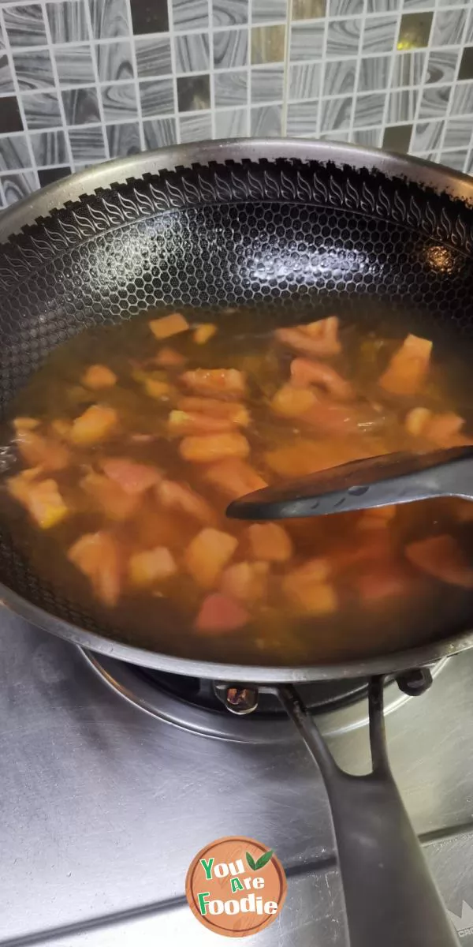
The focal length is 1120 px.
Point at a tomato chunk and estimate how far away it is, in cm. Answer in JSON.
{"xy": [99, 564], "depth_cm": 64.7}
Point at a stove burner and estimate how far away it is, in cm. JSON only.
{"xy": [255, 724], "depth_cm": 65.0}
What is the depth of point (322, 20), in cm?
84.2
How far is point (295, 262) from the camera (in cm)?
83.0
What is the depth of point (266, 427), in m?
0.73
